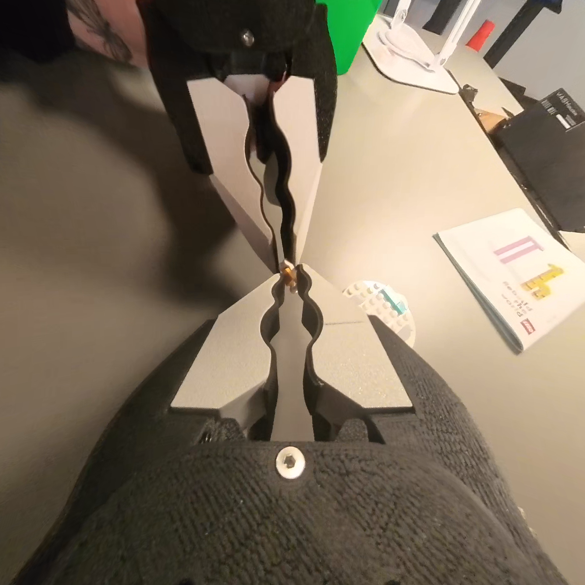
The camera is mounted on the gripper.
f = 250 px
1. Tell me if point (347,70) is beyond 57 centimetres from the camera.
Nope
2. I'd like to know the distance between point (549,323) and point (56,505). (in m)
Roughly 0.362 metres
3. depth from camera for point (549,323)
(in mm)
Roughly 225 millimetres
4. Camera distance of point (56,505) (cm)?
Roughly 10.4 centimetres
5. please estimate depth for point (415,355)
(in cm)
Roughly 7.9 centimetres
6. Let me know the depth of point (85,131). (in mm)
Roughly 184 millimetres
